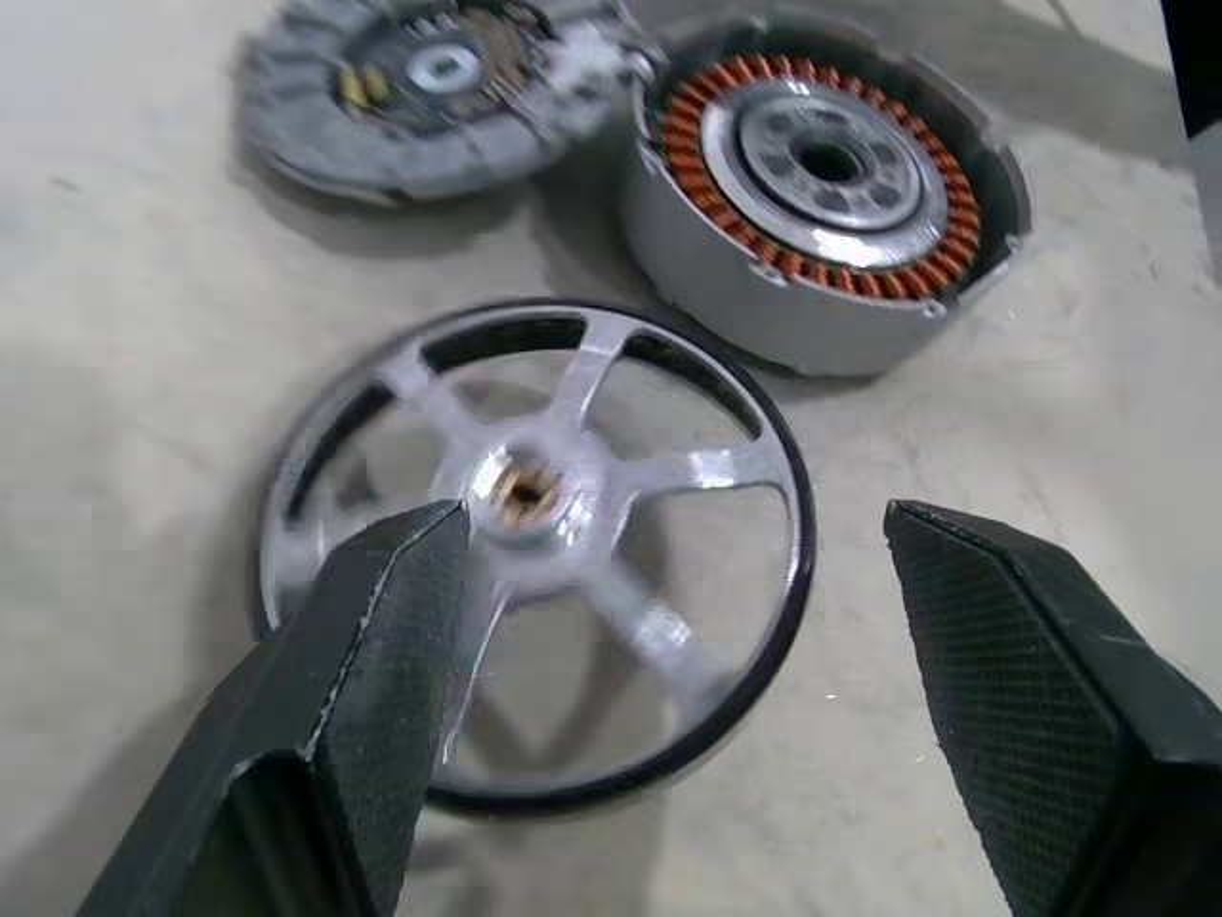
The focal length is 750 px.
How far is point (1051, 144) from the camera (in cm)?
23.4
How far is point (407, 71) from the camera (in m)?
0.176
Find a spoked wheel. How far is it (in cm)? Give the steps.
Position in the image: (545, 488)
Opposite edges: (361, 363), (732, 726)
Size in the image = sqrt((732 - 361)^2 + (726 - 363)^2) = 519 px
Actual size: about 9.7 cm
Depth = focal length * actual size / size in the image = 750 * 9.7 / 519 = 14.0 cm
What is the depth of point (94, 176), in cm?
15.7
